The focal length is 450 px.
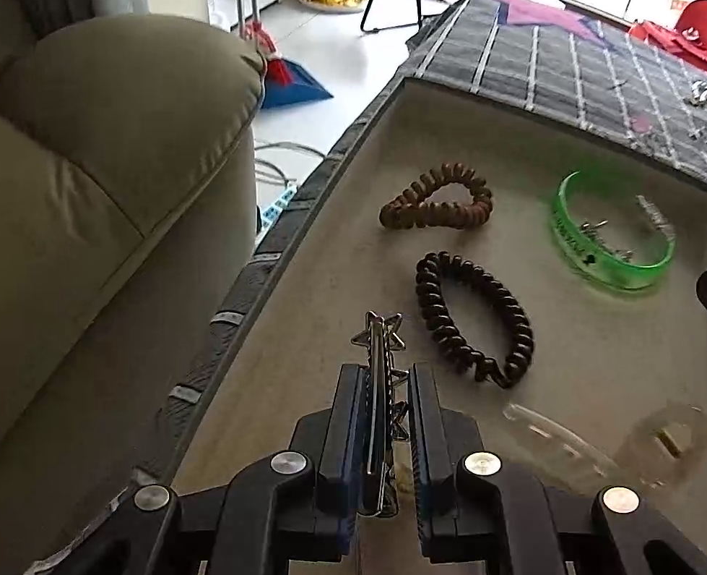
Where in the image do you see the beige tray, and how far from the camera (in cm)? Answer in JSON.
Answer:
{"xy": [614, 369], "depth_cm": 17.1}

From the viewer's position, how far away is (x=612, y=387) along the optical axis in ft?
0.55

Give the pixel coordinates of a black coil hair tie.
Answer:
[474, 322]

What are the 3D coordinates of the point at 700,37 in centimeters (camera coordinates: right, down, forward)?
(140.0, -100.4, 118.7)

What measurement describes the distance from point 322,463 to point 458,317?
0.11 m

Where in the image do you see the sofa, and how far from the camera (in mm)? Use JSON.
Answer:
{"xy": [22, 217], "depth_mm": 319}

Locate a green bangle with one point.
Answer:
[611,231]

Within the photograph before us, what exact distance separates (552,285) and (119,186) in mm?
359

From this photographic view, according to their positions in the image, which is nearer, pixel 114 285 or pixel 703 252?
pixel 703 252

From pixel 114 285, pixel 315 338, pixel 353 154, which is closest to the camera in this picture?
pixel 315 338

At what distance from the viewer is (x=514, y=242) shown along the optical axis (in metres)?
0.21

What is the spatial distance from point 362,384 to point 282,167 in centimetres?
102.3

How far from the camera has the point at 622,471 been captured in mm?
133

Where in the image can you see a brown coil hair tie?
(437, 199)

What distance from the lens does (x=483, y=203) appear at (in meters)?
0.21

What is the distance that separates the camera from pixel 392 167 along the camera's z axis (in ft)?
0.76

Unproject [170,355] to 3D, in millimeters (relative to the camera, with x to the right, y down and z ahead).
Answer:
(-214, 80, 486)

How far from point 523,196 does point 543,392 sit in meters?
0.11

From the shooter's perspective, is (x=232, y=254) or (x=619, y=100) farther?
(x=232, y=254)

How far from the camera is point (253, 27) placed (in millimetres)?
1081

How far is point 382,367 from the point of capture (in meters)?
0.13

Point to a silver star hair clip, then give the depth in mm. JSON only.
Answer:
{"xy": [381, 347], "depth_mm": 133}

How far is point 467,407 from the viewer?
0.16 metres
